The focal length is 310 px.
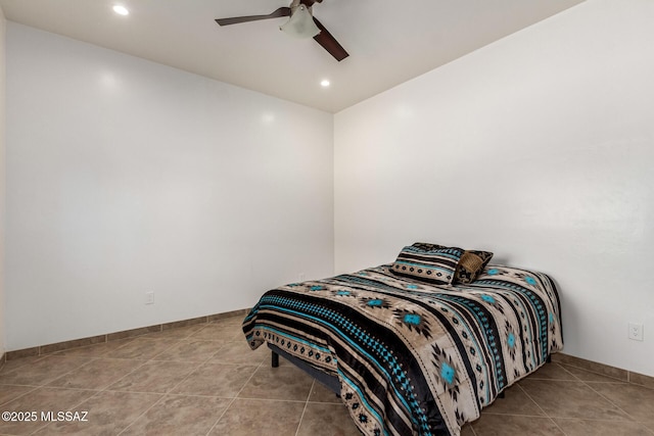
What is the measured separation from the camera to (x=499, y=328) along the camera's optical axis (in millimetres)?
1753

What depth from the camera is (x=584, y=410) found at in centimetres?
180

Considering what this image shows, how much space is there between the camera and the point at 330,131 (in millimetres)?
4586

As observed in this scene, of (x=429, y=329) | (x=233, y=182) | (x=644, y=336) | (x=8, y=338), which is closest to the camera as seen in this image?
(x=429, y=329)

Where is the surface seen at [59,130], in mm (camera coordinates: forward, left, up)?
(2658, 2314, 761)

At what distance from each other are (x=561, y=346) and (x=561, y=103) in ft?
6.09

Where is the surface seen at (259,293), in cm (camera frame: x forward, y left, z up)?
(382, 85, -94)

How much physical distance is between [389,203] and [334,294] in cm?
201

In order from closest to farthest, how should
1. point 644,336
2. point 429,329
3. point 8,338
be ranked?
point 429,329
point 644,336
point 8,338

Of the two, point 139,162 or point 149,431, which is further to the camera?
point 139,162

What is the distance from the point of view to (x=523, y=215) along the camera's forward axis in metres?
2.61

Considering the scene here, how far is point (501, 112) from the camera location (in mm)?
2754

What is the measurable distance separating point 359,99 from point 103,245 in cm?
334

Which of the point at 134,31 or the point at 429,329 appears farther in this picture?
the point at 134,31

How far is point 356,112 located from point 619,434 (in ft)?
12.7

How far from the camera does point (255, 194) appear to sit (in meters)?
3.83

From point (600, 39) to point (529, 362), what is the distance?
7.63 feet

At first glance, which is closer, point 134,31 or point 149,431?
point 149,431

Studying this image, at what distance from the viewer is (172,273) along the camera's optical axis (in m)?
3.22

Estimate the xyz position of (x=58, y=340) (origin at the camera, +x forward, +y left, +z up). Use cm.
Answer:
(264, 231, -106)

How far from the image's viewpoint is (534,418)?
5.70 ft

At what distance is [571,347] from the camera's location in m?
2.37

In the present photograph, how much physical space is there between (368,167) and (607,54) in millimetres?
2418
